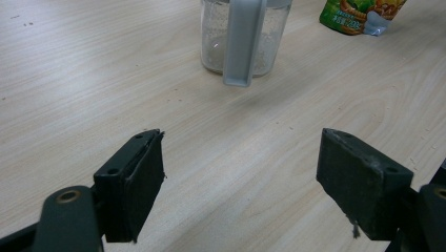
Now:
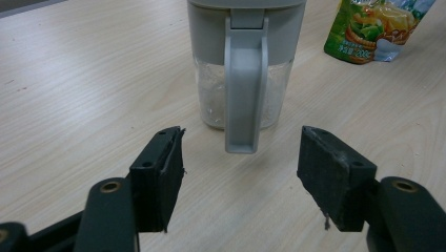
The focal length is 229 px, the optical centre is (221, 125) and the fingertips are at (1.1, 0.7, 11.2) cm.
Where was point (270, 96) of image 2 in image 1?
[266, 40]
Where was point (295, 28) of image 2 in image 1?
out of view
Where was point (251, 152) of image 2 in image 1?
[245, 86]
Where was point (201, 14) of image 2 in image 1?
out of view
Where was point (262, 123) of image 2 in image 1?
[257, 70]
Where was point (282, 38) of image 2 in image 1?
out of view
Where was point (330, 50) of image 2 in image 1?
[325, 20]
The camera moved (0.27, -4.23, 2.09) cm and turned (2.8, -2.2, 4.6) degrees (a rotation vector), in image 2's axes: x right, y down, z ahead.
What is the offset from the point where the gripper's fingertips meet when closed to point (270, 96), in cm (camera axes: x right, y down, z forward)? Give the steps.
Match in image 1: (266, 40)
Lens distortion: small
With the camera's turn undone = (266, 40) rotated by (-2.8, 2.2, -4.6) degrees = (268, 48)
Parallax in y = 48 − 96 = -48 px
Pixels from centre = 48 − 125 = -77 px
Depth = (focal length × move down − pixels from centre × move ahead) ÷ parallax = (229 × (-4.23) − (-77) × 2.09) ÷ (-48) = (-968.67 − (-160.93)) ÷ (-48) = -807.74 ÷ (-48) = 16.8 cm
Right of the camera = (x − centre x) × depth ÷ focal length = (270 − 221) × 16.8 ÷ 229 = 3.6 cm
Down from the camera = (y − centre y) × depth ÷ focal length = (96 − 125) × 16.8 ÷ 229 = -2.1 cm
Offset = (right, down, depth) − fingertips = (3.6, -2.1, 16.8) − (1.1, 0.7, 11.2) = (2.5, -2.8, 5.6) cm
Between the fingers? no
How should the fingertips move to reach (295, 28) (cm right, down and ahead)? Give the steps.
Match in image 1: out of view, so can't triangulate
Depth ≈ 14.1 cm
Right of the camera = (x − centre x) × depth ÷ focal length = (295 − 221) × 14.1 ÷ 229 = 4.6 cm
Down from the camera = (y − centre y) × depth ÷ focal length = (28 − 125) × 14.1 ÷ 229 = -6.0 cm
Offset = (right, down, depth) − fingertips = (4.6, -6.0, 14.1) − (1.1, 0.7, 11.2) = (3.5, -6.7, 2.9) cm
Between the fingers? no
